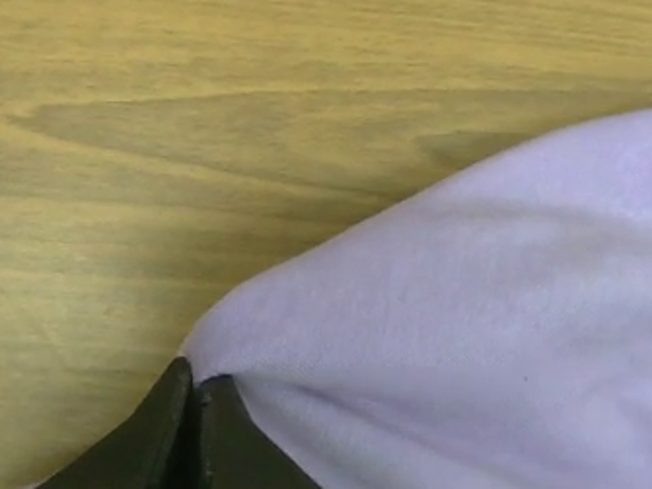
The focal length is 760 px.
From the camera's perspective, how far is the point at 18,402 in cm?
21.4

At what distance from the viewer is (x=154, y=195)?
0.224 meters

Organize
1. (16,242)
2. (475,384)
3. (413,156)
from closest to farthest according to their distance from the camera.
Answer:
(475,384)
(16,242)
(413,156)

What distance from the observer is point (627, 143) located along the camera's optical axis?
22.3 centimetres

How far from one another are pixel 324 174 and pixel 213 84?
43 millimetres

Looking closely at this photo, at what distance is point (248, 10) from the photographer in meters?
0.231

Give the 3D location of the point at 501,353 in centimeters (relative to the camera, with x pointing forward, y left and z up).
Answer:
(19.1, -4.2, -2.7)

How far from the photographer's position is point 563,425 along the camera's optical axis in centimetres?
20.1

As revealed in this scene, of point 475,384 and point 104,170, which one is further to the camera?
point 104,170

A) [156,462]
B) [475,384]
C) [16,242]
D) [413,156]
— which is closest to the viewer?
[156,462]

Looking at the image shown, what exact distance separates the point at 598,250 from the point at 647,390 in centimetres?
4.0

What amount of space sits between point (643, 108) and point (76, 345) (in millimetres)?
188

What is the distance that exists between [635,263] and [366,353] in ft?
0.250

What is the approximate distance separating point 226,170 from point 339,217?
3.7 centimetres

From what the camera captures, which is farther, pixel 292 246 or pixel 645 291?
pixel 292 246

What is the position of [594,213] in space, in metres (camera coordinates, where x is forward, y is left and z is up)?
(0.214, -0.071, 0.008)

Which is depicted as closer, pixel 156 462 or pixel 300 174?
pixel 156 462

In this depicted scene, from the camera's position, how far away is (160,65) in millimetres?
226

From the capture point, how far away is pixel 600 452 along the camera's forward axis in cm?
20.8

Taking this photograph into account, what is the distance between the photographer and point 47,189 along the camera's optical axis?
21.9 centimetres

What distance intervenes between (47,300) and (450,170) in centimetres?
12.8

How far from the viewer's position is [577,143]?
223 millimetres

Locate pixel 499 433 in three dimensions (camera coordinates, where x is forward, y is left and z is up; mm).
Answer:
(196, -43, -48)
